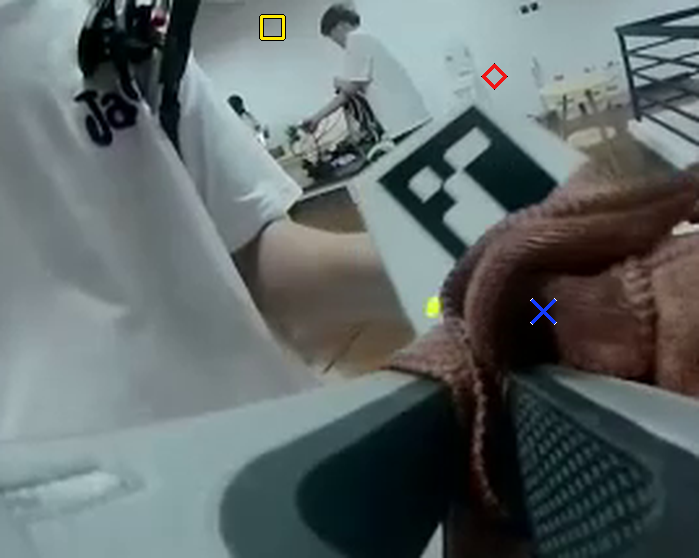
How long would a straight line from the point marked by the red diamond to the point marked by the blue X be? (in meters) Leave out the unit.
4.52
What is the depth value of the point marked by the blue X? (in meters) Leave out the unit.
0.10
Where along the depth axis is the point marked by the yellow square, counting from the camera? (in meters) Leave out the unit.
4.21
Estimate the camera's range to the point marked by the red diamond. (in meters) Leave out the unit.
3.76
